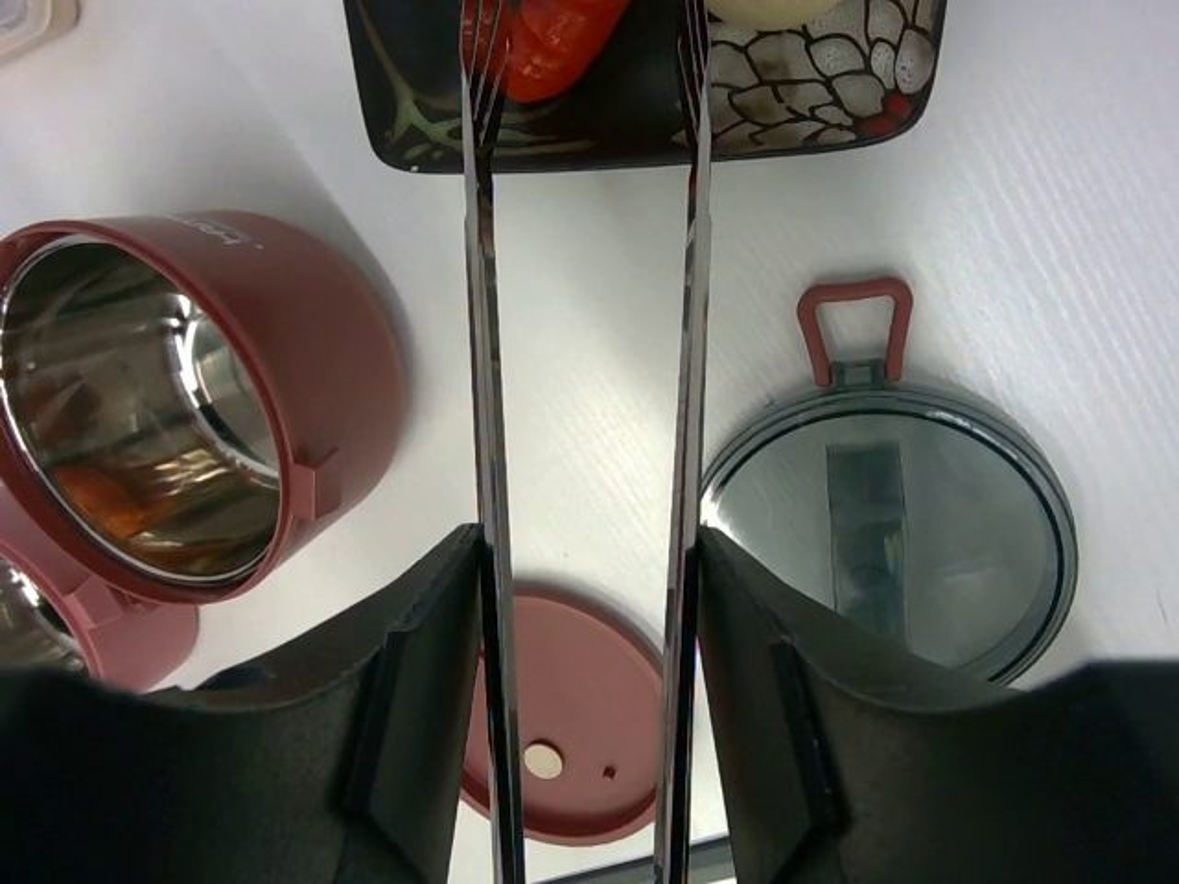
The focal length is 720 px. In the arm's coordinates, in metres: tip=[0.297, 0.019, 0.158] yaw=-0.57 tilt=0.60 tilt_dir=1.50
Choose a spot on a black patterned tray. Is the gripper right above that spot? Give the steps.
Black patterned tray: pixel (844, 81)
Going straight down, the gripper lands at: (710, 375)
Offset right in the image ≈ 0.040 m
Offset up in the image ≈ 0.101 m
Image right, in the arm's axes = (cos(yaw), sin(yaw)) = (cos(-0.57), sin(-0.57)) = (0.842, -0.540)
Image up, in the arm's axes = (-sin(yaw), cos(yaw)) = (0.540, 0.842)
Move = offset right * image right + offset up * image up = 0.040 * (0.842, -0.540) + 0.101 * (0.540, 0.842) = (0.088, 0.063) m
New position = tip + move = (0.297, 0.019) + (0.088, 0.063) = (0.385, 0.082) m
Distance to move = sqrt(0.088^2 + 0.063^2) = 0.108 m
Lined up (within 0.02 m)? 0.108 >= 0.02, so no
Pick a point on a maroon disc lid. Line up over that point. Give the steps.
Maroon disc lid: pixel (586, 667)
Going straight down, the gripper lands at: (710, 375)
Offset right in the image ≈ -0.053 m
Offset up in the image ≈ -0.148 m
Image right, in the arm's axes = (cos(yaw), sin(yaw)) = (cos(-0.57), sin(-0.57)) = (0.842, -0.540)
Image up, in the arm's axes = (-sin(yaw), cos(yaw)) = (0.540, 0.842)
Move = offset right * image right + offset up * image up = -0.053 * (0.842, -0.540) + (-0.148) * (0.540, 0.842) = (-0.125, -0.096) m
New position = tip + move = (0.297, 0.019) + (-0.125, -0.096) = (0.172, -0.077) m
Distance to move = sqrt((-0.125)^2 + (-0.096)^2) = 0.158 m
Already lined up (within 0.02 m)? 0.158 >= 0.02, so no
